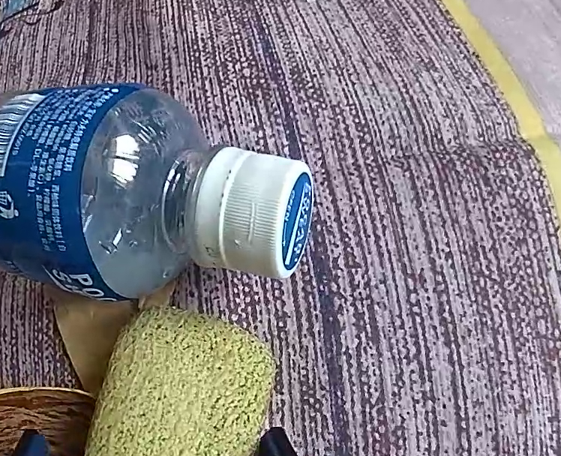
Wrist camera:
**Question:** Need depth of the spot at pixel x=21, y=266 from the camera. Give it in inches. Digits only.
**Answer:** 4.5

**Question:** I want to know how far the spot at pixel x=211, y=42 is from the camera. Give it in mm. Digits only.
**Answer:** 183

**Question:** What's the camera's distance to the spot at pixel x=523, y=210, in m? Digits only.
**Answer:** 0.134

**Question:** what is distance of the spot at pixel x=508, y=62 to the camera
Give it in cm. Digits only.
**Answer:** 15.8

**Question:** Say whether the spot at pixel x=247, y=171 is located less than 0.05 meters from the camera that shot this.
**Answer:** no

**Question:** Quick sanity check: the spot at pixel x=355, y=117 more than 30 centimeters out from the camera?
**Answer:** no

